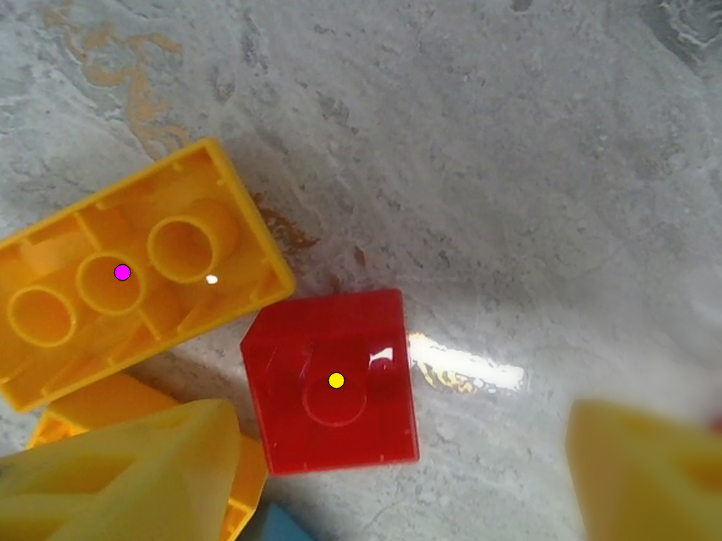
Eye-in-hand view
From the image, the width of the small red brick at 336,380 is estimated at 3cm.
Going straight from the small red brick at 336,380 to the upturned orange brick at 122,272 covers 5cm.
